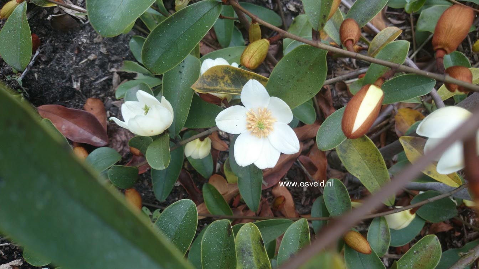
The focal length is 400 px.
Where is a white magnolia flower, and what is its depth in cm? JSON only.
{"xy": [259, 127], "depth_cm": 21.0}
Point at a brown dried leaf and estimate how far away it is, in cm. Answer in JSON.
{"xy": [76, 124], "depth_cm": 25.4}
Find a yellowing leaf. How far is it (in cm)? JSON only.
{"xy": [225, 80], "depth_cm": 20.2}
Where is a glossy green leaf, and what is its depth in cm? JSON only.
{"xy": [181, 90], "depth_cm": 22.0}
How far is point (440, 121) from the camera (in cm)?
15.9
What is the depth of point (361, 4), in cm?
22.2
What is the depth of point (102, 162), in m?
0.232
